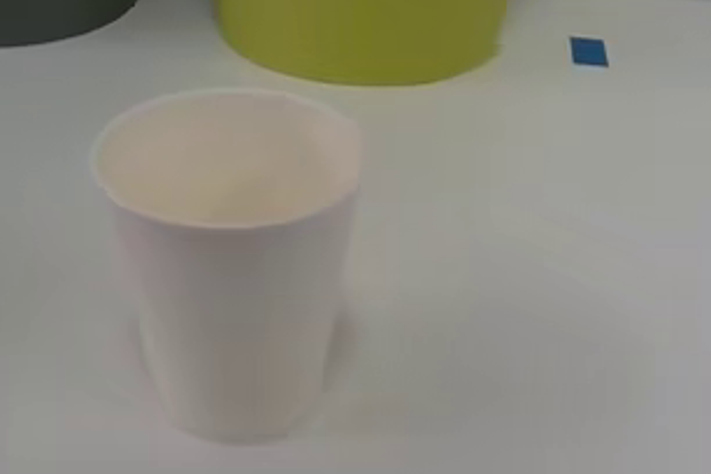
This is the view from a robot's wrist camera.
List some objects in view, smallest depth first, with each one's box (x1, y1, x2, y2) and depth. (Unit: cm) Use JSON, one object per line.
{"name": "white paper cup", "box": [93, 88, 362, 441], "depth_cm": 26.7}
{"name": "small blue square", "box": [569, 37, 609, 67], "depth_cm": 50.1}

